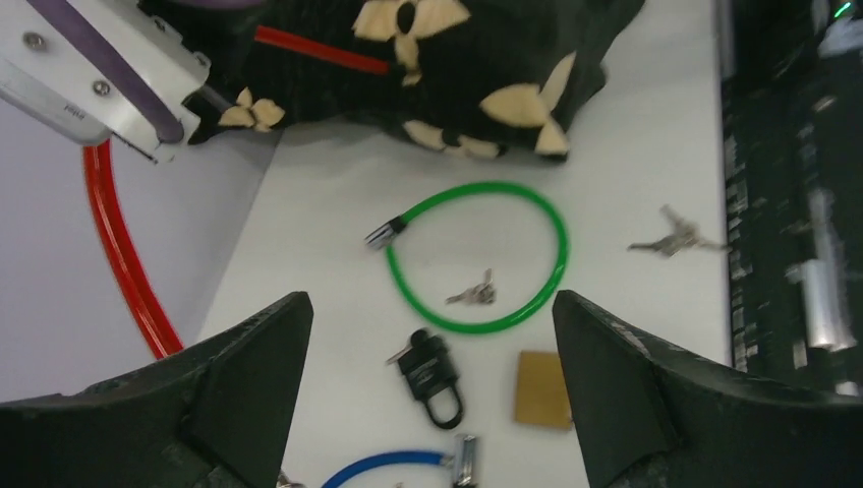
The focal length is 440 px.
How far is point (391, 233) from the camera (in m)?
0.566
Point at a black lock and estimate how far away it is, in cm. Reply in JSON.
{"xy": [426, 366], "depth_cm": 44.6}
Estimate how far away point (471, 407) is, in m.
0.432
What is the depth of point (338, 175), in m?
0.693
